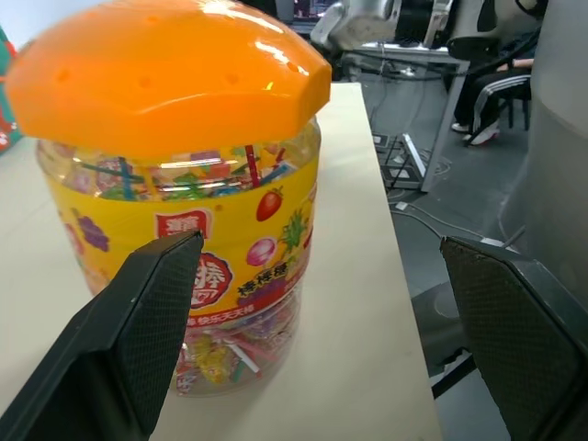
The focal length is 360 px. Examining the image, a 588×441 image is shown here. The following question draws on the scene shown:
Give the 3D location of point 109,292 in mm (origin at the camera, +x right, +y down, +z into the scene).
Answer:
(-33, 13, 65)

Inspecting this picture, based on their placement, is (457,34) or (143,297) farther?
(457,34)

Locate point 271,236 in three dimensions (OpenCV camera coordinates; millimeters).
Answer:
(-9, 6, 149)

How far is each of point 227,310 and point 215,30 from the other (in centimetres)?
11.1

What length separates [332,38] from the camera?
0.403 meters

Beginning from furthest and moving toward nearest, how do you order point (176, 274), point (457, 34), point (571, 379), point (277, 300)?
point (457, 34) > point (277, 300) > point (176, 274) > point (571, 379)

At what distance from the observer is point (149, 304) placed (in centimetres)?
6.6

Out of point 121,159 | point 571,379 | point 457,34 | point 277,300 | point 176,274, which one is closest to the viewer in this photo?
point 571,379

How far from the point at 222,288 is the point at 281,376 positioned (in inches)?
4.81

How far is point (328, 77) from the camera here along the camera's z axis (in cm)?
15.1

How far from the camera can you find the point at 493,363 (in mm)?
77

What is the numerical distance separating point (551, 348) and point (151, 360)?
0.071 metres

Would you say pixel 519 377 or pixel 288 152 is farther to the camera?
pixel 288 152

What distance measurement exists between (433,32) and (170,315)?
391 mm

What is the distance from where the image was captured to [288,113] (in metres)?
0.121

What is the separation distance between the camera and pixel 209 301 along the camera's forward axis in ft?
0.504

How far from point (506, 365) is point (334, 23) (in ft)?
1.337

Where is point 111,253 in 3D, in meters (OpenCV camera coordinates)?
(-0.066, 0.011, 0.133)

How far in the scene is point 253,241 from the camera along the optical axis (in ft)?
0.472

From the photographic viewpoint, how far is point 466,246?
3.57 inches

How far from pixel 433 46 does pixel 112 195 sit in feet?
1.211

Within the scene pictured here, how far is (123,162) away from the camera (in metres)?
0.116

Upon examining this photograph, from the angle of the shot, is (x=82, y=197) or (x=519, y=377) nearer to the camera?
(x=519, y=377)
